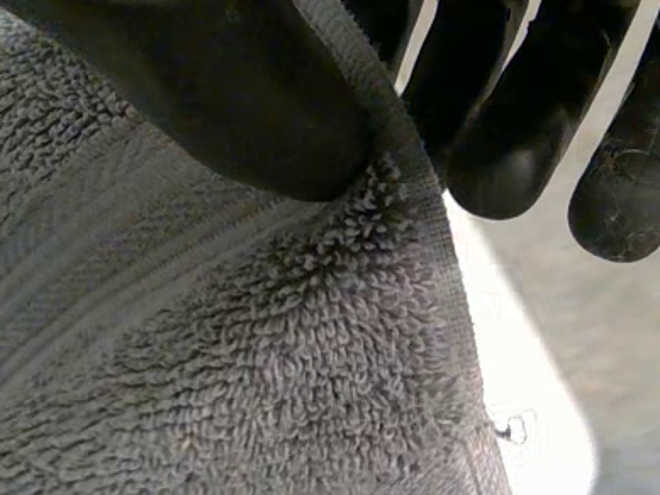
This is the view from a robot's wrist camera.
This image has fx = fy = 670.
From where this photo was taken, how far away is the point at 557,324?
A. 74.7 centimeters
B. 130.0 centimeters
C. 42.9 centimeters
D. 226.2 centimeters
A.
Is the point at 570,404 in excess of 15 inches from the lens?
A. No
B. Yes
B.
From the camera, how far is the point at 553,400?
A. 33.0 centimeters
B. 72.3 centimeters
B.
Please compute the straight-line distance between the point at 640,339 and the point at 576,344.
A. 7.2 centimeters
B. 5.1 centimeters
A.
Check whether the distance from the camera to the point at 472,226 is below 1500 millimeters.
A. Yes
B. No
A.
